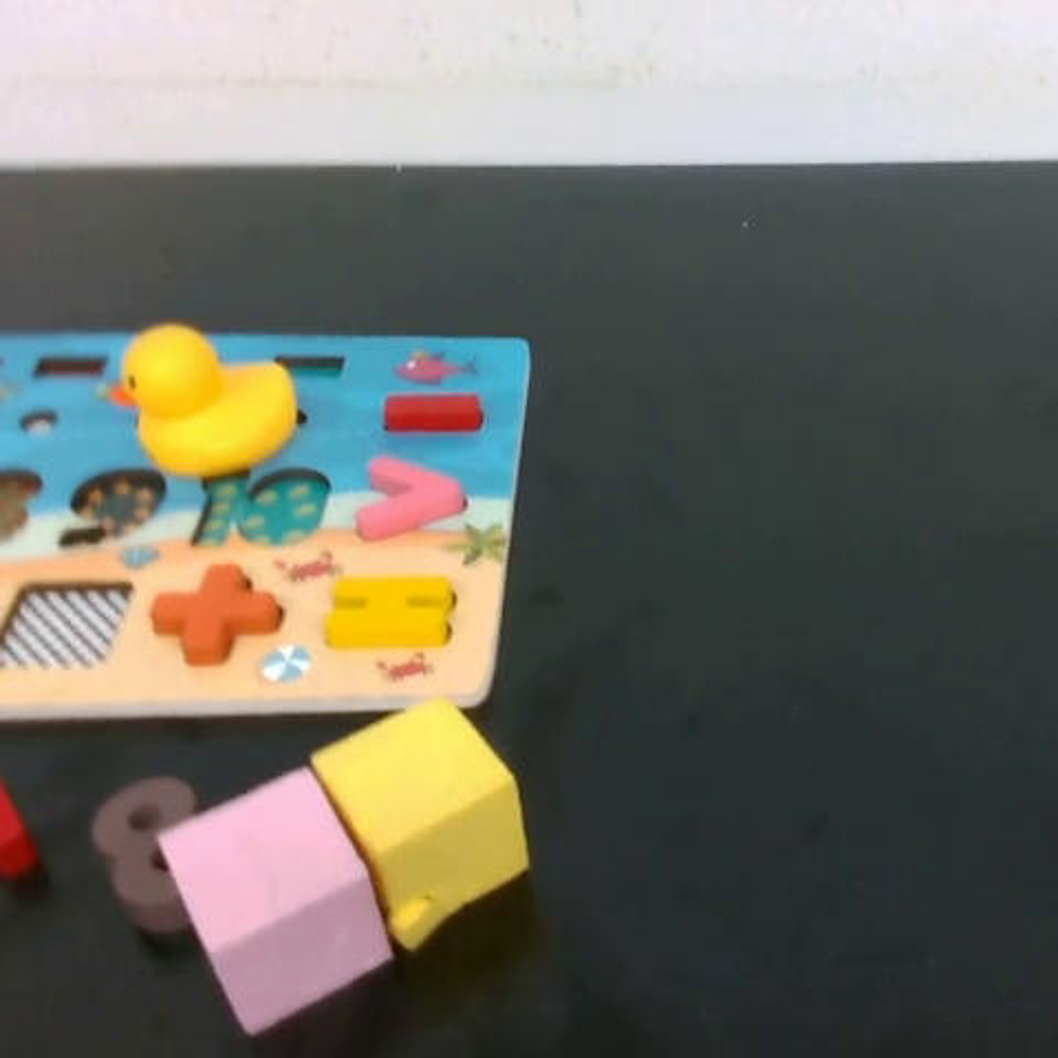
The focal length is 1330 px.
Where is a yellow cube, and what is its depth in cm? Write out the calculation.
Pixel: (424, 794)
Endpoints: (387, 717), (473, 900)
Span in the image = √((473 - 387)² + (900 - 717)²) = 202 px
True span ≈ 4.7 cm
Distance from the camera = focal length × true span / span in the image = 1330 × 4.7 / 202 = 30.9 cm
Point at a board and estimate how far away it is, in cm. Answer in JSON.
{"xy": [104, 534], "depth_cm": 39.4}
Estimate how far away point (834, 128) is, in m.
0.577
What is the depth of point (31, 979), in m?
0.294
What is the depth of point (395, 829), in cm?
28.2
